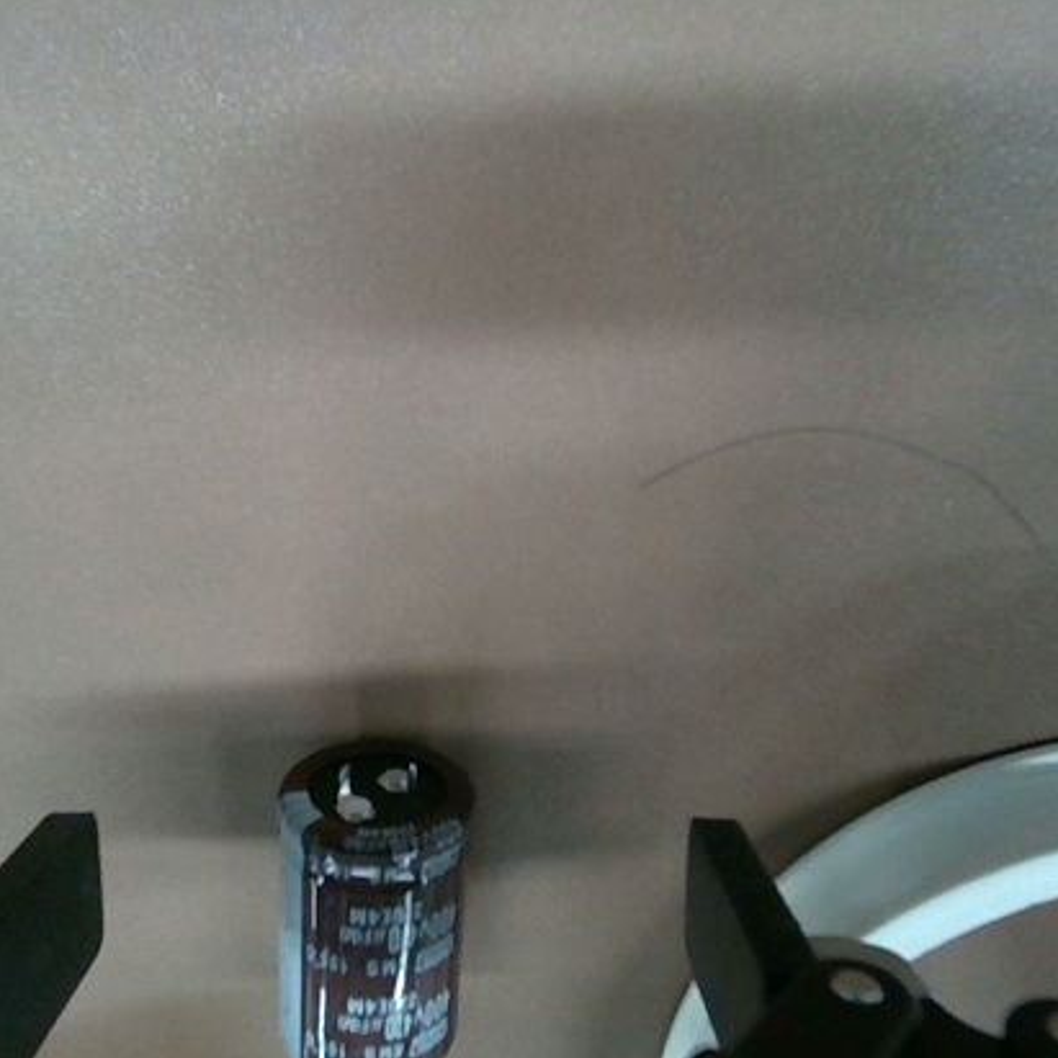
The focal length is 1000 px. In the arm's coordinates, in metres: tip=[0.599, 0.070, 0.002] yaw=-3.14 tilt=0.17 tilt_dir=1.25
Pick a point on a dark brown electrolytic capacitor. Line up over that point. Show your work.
Dark brown electrolytic capacitor: pixel (377, 909)
Spot straight below the gripper: (393, 872)
Gap right in the image ≈ 0.000 m
Gap up in the image ≈ 0.006 m, ignoring height (the point only appears below the landing spot because of the viewpoint)
Image right, in the arm's axes = (cos(yaw), sin(yaw)) = (cos(-3.14), sin(-3.14)) = (-1.000, -0.002)
Image up, in the arm's axes = (-sin(yaw), cos(yaw)) = (0.002, -1.000)
Move = gap right · image right + gap up · image up = 0.000 · (-1.000, -0.002) + 0.006 · (0.002, -1.000) = (0.000, -0.006) m
New position = tip + move = (0.599, 0.070) + (0.000, -0.006) = (0.599, 0.064) m
Distance to move = √(0.000² + (-0.006)²) = 0.006 m
Lined up before the move (within 0.02 m)? 0.006 < 0.02, so yes
